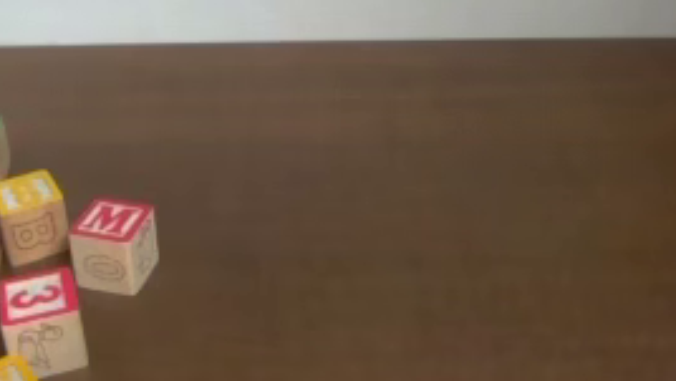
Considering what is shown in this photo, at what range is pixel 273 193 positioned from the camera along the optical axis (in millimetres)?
450

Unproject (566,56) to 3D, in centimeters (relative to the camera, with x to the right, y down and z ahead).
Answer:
(16.9, -10.1, 62.1)

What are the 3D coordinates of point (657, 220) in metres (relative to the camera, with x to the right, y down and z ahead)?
(0.164, 0.015, 0.440)

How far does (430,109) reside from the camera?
53.8cm

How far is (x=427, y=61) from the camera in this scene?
0.605 meters

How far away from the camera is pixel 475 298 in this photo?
38.3cm

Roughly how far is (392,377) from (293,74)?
29.1 cm

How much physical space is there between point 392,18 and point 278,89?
0.407 ft

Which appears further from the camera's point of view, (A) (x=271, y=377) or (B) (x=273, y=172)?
(B) (x=273, y=172)

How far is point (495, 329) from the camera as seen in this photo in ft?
1.200

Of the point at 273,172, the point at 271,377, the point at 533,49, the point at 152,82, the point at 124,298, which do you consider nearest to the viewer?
the point at 271,377

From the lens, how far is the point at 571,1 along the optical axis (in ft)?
2.068

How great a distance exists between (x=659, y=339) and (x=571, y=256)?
0.061 meters

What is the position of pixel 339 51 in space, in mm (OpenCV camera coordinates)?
(0, -105, 615)

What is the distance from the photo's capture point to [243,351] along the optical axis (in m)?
0.348

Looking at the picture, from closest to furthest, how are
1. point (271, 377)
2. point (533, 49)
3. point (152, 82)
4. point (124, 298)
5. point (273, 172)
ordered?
point (271, 377)
point (124, 298)
point (273, 172)
point (152, 82)
point (533, 49)

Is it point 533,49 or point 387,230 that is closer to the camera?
point 387,230

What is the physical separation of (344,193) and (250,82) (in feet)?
0.502

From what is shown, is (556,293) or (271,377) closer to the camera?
(271,377)

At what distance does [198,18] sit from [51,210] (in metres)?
0.272

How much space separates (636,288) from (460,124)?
167 mm

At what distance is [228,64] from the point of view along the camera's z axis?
592 mm

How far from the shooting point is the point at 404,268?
0.399 meters
